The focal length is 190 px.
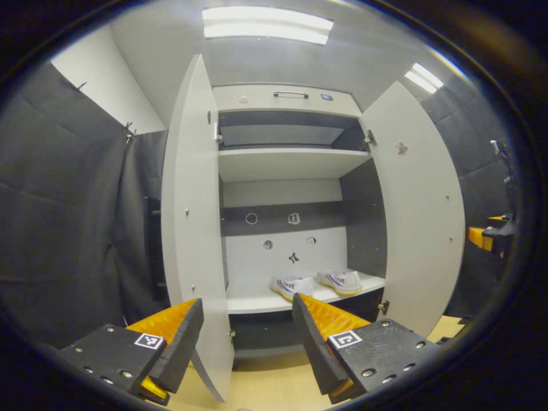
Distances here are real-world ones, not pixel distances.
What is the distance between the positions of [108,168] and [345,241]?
1556 mm

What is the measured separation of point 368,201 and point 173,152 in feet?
2.111

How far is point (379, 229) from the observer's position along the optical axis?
550 millimetres

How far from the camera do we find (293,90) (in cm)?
56.0

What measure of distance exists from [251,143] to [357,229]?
62.0 cm

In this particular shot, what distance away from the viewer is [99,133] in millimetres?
724

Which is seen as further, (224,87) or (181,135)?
(224,87)

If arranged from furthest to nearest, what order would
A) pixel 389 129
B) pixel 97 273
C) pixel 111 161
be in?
pixel 111 161 → pixel 97 273 → pixel 389 129

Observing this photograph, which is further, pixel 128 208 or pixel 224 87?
pixel 128 208

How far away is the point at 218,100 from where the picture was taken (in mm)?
522

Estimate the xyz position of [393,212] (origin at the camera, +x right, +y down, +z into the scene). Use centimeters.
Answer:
(36.7, 2.0, 47.1)

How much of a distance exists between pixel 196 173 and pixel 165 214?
113 mm

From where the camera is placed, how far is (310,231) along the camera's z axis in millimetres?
769

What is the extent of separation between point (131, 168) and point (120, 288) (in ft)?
3.332

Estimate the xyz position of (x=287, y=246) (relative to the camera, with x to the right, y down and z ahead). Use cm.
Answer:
(6.2, 19.6, 74.6)

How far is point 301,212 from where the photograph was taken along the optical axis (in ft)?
2.557

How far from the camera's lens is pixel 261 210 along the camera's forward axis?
0.762 metres

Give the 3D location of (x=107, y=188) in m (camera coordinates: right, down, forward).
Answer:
(-1.117, -0.144, 0.848)

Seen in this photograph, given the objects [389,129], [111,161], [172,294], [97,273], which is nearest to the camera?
[172,294]

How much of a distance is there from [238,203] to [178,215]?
0.589 m

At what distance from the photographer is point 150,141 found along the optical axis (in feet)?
3.782

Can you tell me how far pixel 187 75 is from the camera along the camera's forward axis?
202 mm
